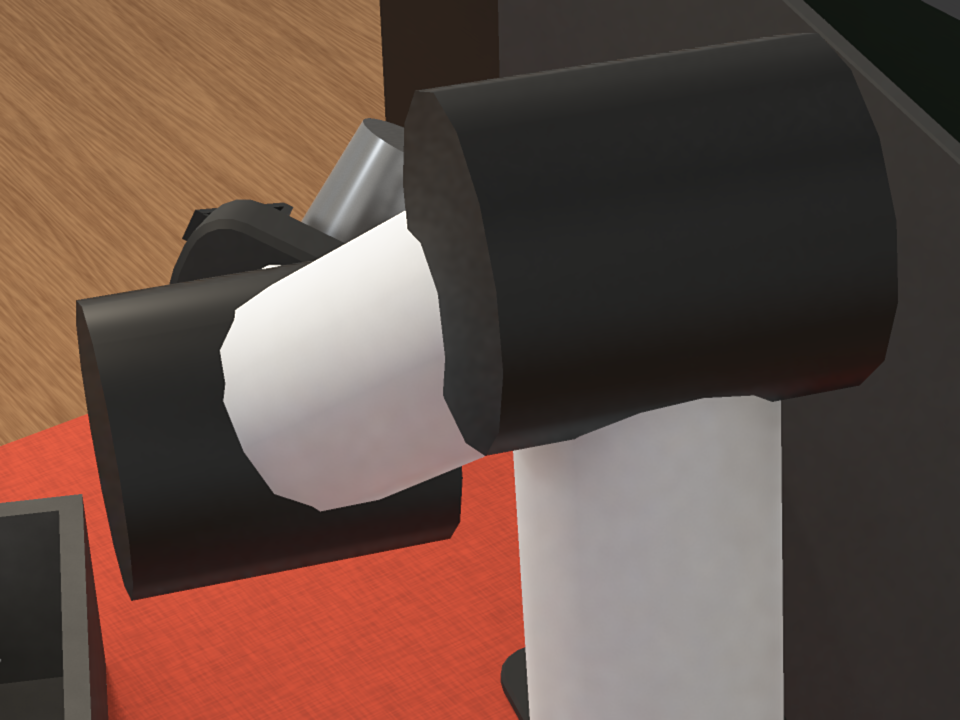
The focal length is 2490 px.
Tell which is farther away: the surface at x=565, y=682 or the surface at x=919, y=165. surface at x=919, y=165
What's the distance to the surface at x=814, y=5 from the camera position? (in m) 1.25
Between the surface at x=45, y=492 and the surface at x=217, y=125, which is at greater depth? surface at x=217, y=125
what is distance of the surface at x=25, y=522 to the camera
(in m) 1.35
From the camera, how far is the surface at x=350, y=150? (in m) 1.09
